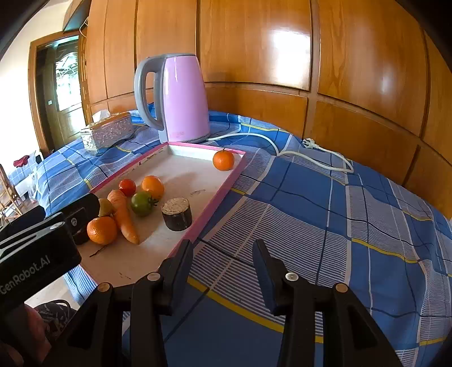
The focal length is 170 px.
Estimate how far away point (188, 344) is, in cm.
10.3
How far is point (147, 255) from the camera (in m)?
0.171
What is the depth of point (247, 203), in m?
0.252
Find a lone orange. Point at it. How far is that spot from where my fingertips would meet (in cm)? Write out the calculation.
Where the fingertips would meet: pixel (223, 245), depth ≈ 12.9 cm
Lone orange: pixel (223, 159), depth ≈ 29.6 cm
Forward = object depth - fingertip depth = 29.6 - 12.9 = 16.7 cm
Right of the fingertips ≈ 0.1 cm
Down from the fingertips ≈ -10.1 cm
Distance = √(forward² + right² + down²) = √(16.7² + 0.1² + (-10.1)²) = 19.5 cm
